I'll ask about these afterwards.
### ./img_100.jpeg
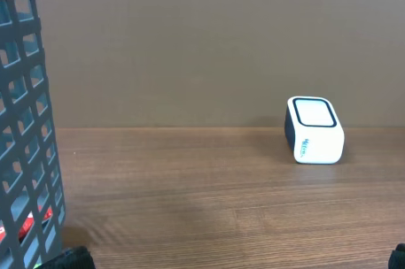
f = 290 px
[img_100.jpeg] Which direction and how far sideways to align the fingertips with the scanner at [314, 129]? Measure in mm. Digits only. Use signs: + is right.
121
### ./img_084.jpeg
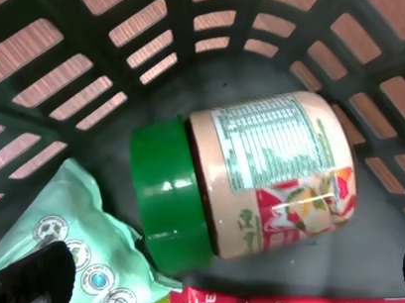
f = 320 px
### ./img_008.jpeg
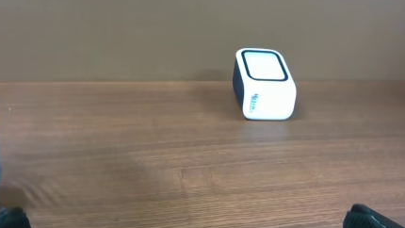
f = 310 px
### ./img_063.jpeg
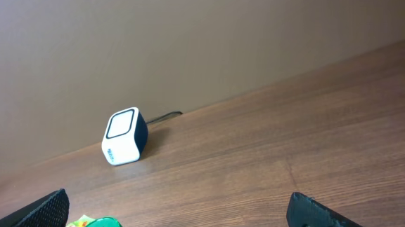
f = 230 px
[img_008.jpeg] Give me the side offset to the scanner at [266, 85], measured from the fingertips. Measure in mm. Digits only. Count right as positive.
124
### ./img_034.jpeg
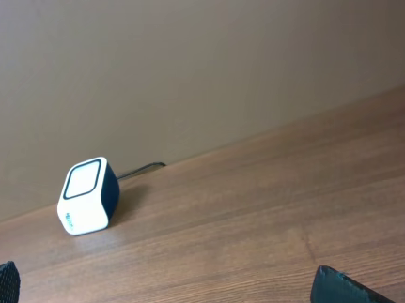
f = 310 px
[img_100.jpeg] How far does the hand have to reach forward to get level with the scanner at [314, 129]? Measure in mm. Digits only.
401
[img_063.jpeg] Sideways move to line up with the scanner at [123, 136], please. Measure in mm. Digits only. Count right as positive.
-123
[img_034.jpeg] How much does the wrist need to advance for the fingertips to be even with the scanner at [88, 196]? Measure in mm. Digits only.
371
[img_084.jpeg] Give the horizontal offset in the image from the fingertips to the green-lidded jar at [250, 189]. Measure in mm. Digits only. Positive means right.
4
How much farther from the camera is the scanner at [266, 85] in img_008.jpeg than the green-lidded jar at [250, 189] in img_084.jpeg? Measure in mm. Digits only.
386
